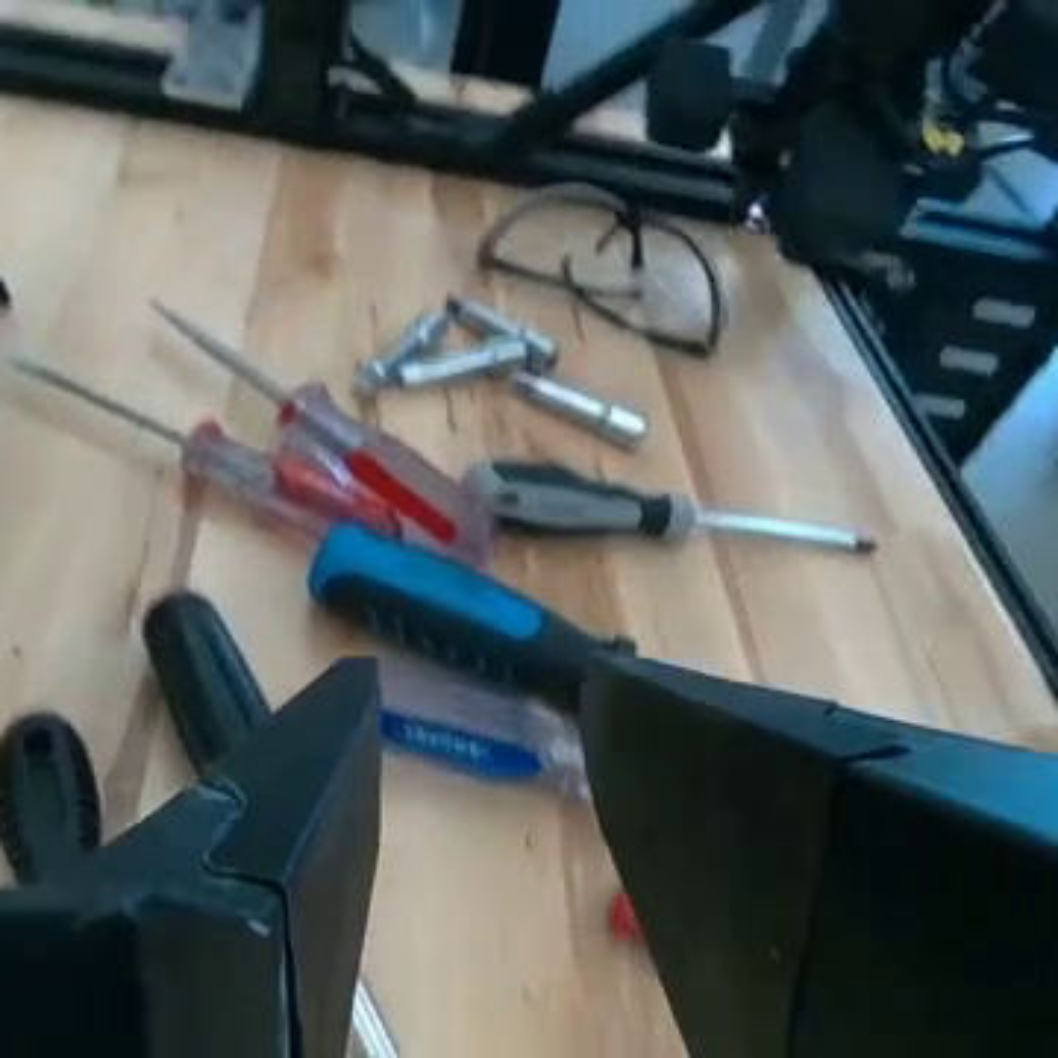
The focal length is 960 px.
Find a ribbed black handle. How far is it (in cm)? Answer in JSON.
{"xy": [201, 671], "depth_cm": 30.4}
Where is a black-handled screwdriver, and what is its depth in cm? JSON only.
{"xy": [548, 498], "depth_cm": 39.8}
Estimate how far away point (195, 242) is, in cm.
52.9
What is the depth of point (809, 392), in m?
0.539
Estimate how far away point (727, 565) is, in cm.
42.3
